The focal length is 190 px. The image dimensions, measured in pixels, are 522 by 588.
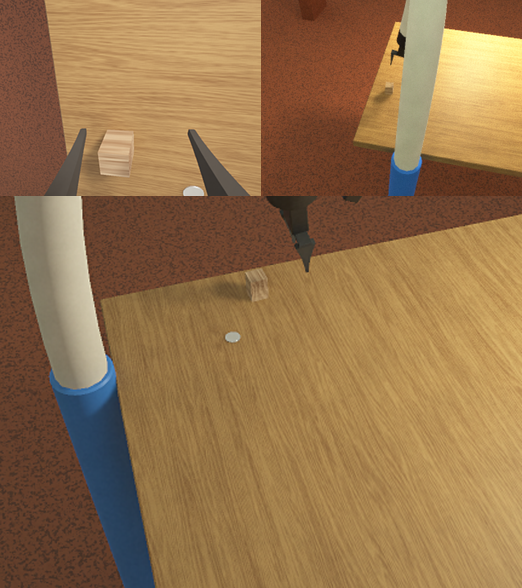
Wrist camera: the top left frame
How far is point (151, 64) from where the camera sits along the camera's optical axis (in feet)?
0.557

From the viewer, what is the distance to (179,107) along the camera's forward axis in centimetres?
18.3

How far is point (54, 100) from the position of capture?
101.0cm

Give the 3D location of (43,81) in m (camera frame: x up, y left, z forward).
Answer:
(0.087, 0.463, 0.969)

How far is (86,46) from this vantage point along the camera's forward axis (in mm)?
170

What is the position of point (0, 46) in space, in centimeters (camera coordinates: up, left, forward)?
(26.0, 66.3, 91.8)

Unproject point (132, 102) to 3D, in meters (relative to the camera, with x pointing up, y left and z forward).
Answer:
(-0.005, -0.001, 0.187)

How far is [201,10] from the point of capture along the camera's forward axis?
0.488ft

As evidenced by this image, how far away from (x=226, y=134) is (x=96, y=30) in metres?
0.153

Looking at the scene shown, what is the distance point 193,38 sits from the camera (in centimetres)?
15.7

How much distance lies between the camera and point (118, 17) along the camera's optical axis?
0.515 feet

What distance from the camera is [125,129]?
0.201m

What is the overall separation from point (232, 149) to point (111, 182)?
0.143 metres

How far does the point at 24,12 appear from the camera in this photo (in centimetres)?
83.4
